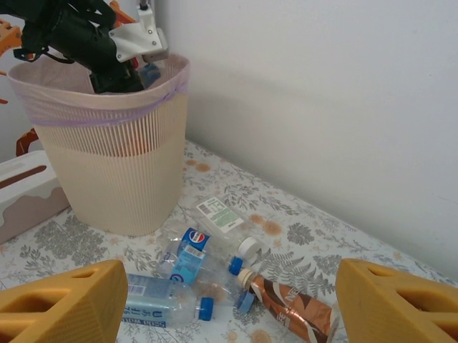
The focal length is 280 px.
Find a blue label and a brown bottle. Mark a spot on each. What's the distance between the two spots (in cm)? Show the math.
Blue label: pixel (184, 271), depth ≈ 43.6 cm
Brown bottle: pixel (312, 319), depth ≈ 39.4 cm
Gap across the image ≈ 19.3 cm
Depth gap = 43.6 − 39.4 = 4.2 cm
Straight-line distance = √(gap across the image² + depth gap²) = √(19.3² + 4.2²) = 19.8 cm
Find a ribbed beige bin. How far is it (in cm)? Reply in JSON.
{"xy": [113, 146], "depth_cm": 42.2}
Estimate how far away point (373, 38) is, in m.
0.501
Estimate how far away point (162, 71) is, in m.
0.554
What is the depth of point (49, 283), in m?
0.074
